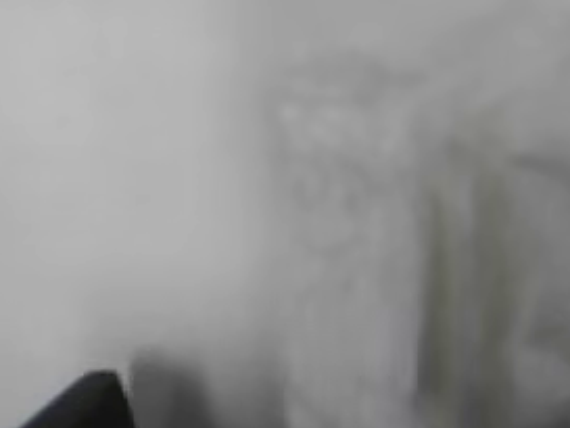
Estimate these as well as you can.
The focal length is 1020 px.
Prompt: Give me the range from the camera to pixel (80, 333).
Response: 5.1 in

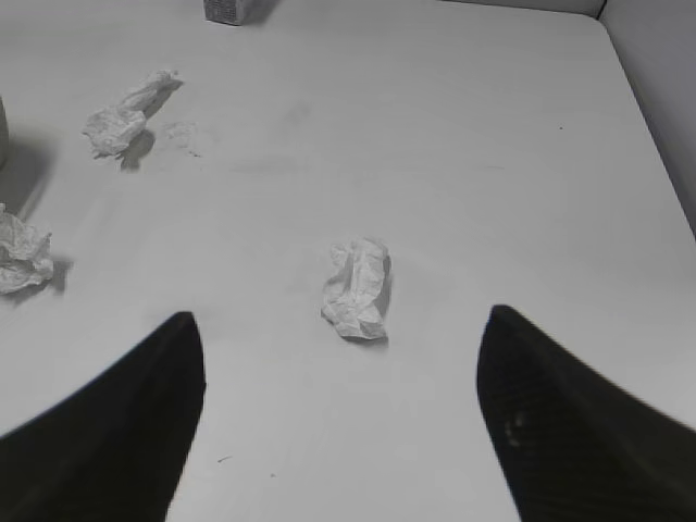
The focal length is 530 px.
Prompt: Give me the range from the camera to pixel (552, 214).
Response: 16.9 in

